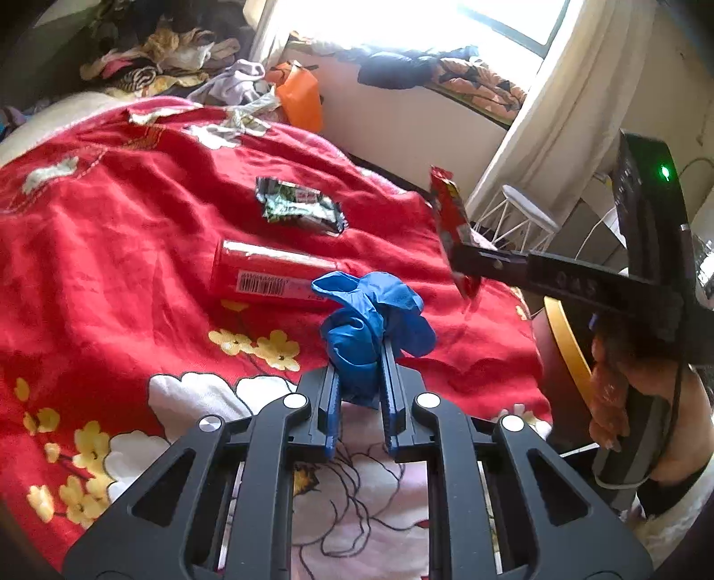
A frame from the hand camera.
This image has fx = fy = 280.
Q1. Guess how far the crumpled blue glove at (373,321) is from the lens. Measure in inches.
A1. 4.2

Q2. In terms of distance from the camera, does the wrapper at (449,214) exceed the red can at (263,275)? (Y/N)
A2. Y

Q3. Let me know the depth of the green-black snack packet at (299,210). Measure in inches.
A3. 8.2

Q4. The point at (480,149) is how far from the camera? Measure in inches.
A4. 46.9

Q5. From where this photo was taken, how far away is the point at (266,399)? Measure in inches.
A5. 4.0

Q6. What's the distance to the point at (248,108) from the camera position? Measure in inches.
A6. 38.8

